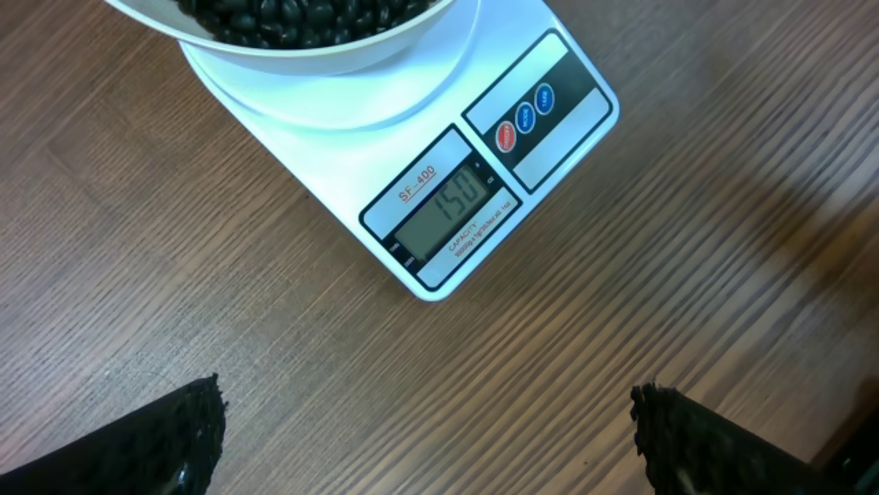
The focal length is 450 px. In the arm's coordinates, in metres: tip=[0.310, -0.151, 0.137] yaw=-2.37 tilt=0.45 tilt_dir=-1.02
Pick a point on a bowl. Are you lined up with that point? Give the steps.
Bowl: at (330, 55)
Where the gripper would land: (409, 305)
Offset right in the picture ≈ -0.029 m
Offset up in the picture ≈ 0.092 m
Picture right, in the arm's axes = (cos(yaw), sin(yaw)) = (cos(-2.37), sin(-2.37)) = (-0.717, -0.697)
Picture up, in the arm's axes = (-sin(yaw), cos(yaw)) = (0.697, -0.717)
Move = offset right · picture right + offset up · picture up = -0.029 · (-0.717, -0.697) + 0.092 · (0.697, -0.717) = (0.085, -0.046) m
Target = tip + move = (0.310, -0.151) + (0.085, -0.046) = (0.395, -0.197) m
Length of the move = √(0.085² + (-0.046)²) = 0.097 m
Lined up (within 0.02 m)? 0.097 ≥ 0.02, so no
